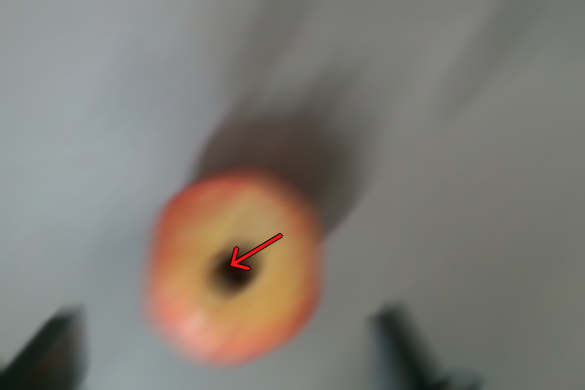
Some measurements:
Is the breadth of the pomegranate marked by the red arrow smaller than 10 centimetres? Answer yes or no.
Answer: Yes.
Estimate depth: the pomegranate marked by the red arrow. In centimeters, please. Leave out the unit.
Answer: 19.1
